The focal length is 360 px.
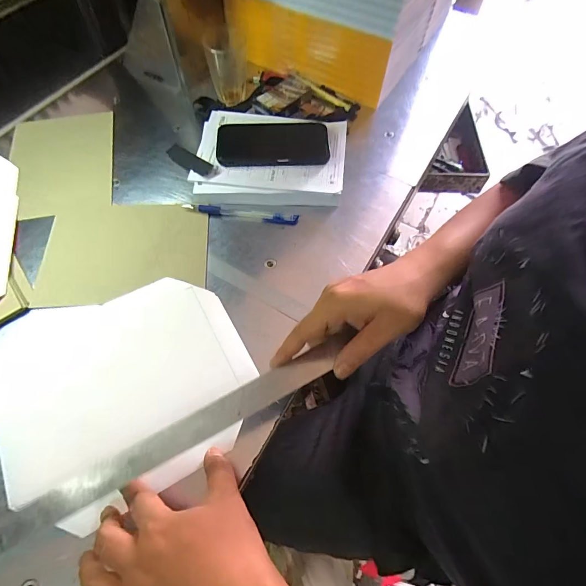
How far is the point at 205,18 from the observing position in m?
0.578

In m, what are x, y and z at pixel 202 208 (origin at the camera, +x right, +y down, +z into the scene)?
(-0.126, -0.118, 0.491)

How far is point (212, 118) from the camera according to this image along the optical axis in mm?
554

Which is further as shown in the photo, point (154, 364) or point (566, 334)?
point (154, 364)

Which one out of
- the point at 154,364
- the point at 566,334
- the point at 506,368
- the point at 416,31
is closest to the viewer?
the point at 566,334

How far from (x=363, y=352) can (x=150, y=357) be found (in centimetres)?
23.8

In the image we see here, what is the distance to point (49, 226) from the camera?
1.565 feet

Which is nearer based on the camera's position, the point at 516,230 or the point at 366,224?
the point at 516,230

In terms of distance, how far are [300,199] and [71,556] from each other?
45.4 centimetres

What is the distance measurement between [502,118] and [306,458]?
5.752 feet

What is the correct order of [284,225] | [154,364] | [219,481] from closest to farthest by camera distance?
1. [219,481]
2. [154,364]
3. [284,225]

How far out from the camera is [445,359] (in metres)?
0.285

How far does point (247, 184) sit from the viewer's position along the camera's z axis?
1.619 feet

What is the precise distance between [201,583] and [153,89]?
0.750 m

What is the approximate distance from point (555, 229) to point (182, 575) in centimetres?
33.2

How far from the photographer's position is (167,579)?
9.99 inches

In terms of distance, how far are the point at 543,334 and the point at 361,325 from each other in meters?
0.156

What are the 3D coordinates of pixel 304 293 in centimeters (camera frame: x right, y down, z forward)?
(1.4, 0.0, 44.8)

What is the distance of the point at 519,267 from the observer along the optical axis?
0.732ft

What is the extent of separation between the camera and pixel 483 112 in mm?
1622

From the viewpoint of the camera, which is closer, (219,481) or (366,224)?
(219,481)

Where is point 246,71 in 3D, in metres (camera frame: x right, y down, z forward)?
(-0.087, -0.410, 0.649)

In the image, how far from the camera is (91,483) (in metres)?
0.311
